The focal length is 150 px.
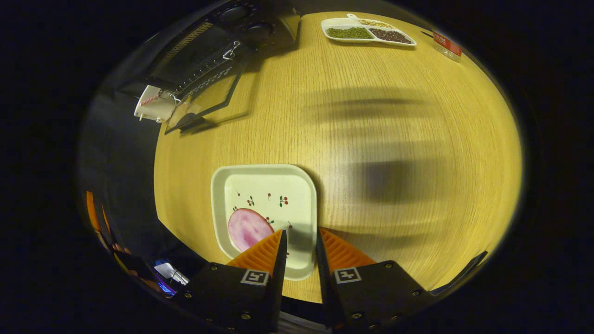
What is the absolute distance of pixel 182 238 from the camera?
24.7cm

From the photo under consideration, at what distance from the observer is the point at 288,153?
0.155m

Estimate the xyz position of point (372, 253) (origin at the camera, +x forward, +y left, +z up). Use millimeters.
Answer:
(114, -76, -95)

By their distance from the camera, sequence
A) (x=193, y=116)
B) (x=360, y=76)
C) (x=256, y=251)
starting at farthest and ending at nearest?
(x=193, y=116) > (x=360, y=76) > (x=256, y=251)

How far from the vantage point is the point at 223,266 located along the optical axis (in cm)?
6.7

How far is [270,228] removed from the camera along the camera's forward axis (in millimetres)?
149

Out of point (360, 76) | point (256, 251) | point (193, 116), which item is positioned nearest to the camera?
point (256, 251)

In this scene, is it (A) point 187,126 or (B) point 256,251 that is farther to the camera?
(A) point 187,126

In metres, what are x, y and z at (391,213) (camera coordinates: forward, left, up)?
(0.113, -0.087, -0.045)

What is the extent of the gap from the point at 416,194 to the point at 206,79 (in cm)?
35.5

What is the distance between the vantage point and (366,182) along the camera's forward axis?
0.125m

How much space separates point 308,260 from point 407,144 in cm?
16.8

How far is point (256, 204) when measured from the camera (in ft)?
0.517

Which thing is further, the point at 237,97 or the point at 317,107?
the point at 237,97

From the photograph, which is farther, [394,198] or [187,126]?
[187,126]

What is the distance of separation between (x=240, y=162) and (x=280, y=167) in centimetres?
7.0

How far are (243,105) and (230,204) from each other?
159 millimetres

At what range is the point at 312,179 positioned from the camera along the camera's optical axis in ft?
0.471

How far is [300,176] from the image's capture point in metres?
0.141

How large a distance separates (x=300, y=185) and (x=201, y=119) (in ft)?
0.619

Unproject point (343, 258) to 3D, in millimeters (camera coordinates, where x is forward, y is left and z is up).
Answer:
(86, -33, -72)

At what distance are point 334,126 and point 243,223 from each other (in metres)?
0.158

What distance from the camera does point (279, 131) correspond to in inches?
6.36
